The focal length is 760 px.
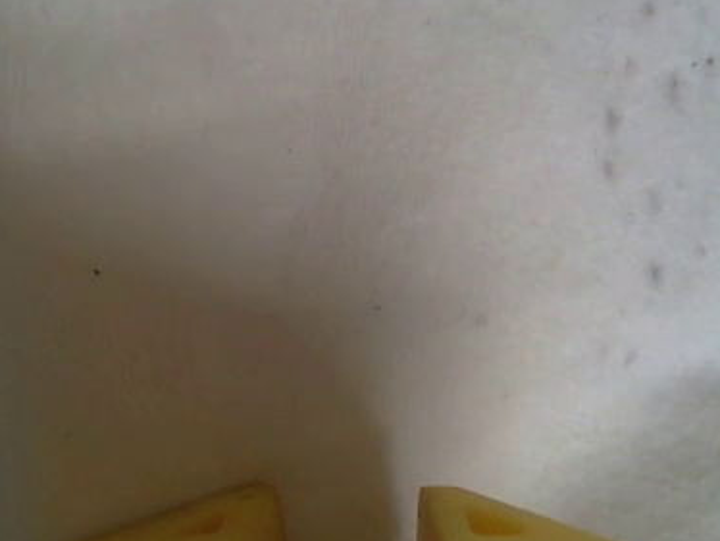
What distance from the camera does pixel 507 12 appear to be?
4.28 inches

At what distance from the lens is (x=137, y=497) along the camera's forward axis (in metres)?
0.085

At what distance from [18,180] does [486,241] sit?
0.216ft

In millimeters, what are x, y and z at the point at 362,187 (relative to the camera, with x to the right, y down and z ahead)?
(0, -11, 102)

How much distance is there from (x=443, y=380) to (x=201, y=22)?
0.059 m

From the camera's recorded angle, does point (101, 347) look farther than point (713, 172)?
No

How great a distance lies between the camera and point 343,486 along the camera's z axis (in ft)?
0.325

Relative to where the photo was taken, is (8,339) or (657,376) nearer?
(8,339)

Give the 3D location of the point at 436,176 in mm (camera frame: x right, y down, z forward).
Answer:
(11, -14, 109)

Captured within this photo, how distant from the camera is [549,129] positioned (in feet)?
0.385

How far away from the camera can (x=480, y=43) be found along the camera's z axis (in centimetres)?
10.8

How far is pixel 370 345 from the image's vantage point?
0.103m

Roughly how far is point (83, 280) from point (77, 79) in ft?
0.071

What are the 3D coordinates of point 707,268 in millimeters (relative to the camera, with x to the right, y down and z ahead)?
(62, 0, 139)

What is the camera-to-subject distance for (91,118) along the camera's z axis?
0.080 m

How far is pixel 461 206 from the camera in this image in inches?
4.39

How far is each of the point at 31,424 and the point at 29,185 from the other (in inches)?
0.99

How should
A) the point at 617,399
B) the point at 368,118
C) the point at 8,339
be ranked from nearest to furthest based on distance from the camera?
1. the point at 8,339
2. the point at 368,118
3. the point at 617,399

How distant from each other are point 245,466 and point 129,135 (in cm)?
4.1

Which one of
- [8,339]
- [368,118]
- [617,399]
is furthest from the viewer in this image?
[617,399]

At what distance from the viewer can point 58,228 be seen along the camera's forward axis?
80 millimetres

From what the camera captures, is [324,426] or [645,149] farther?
[645,149]
